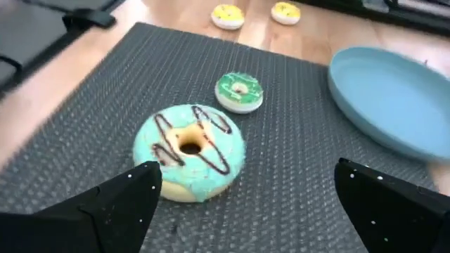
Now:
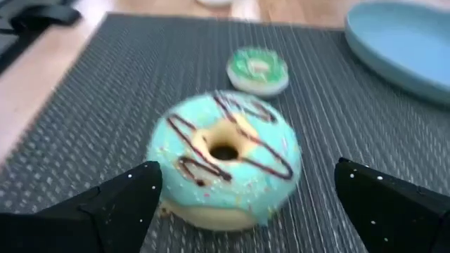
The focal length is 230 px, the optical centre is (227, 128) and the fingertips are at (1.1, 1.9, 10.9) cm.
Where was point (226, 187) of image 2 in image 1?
[178, 169]
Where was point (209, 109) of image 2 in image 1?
[185, 115]
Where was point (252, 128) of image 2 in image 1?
[212, 134]
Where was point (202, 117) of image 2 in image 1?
[178, 119]
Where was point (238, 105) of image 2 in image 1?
[207, 116]
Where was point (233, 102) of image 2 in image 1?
[205, 114]
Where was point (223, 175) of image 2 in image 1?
[180, 161]
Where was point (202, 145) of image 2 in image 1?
[173, 139]
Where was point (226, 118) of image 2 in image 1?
[197, 124]
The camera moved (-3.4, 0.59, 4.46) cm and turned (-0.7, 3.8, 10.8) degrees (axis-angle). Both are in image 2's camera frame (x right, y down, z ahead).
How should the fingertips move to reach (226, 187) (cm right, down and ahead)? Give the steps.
Match in image 1: (178, 169)
Lens distortion: small
Corrected for the turn = (178, 169) rotated by (0.7, -3.8, -10.8) degrees = (170, 177)
Shift in x = 170 - 226 = -56 px
Pixels from centre = 170 - 227 = -57 px
Depth = (focal length * move right - pixels from centre * move ahead) / shift = (230 * (-3.4) - (-57) * 4.46) / (-56) = (-782 - (-254.22)) / (-56) = -527.78 / (-56) = 9.4 cm
Right of the camera = (x - centre x) * depth / focal length = (226 - 227) * 9.4 / 230 = 0.0 cm
Down from the camera = (y - centre y) * depth / focal length = (187 - 128) * 9.4 / 230 = 2.4 cm
Offset = (right, down, depth) - fingertips = (0.0, 2.4, 9.4) - (1.1, 1.9, 10.9) = (-1.1, 0.5, -1.5) cm
Between the fingers? yes
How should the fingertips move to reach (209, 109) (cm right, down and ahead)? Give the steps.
Match in image 1: (185, 115)
Lens distortion: small
Corrected for the turn = (185, 115) rotated by (0.7, -3.8, -10.8) degrees = (167, 122)
Shift in x = 167 - 209 = -42 px
Pixels from centre = 167 - 227 = -60 px
Depth = (focal length * move right - pixels from centre * move ahead) / shift = (230 * (-3.4) - (-60) * 4.46) / (-42) = (-782 - (-267.6)) / (-42) = -514.4 / (-42) = 12.2 cm
Right of the camera = (x - centre x) * depth / focal length = (209 - 227) * 12.2 / 230 = -1.0 cm
Down from the camera = (y - centre y) * depth / focal length = (109 - 128) * 12.2 / 230 = -1.0 cm
Offset = (right, down, depth) - fingertips = (-1.0, -1.0, 12.2) - (1.1, 1.9, 10.9) = (-2.1, -2.9, 1.3) cm
Between the fingers? no
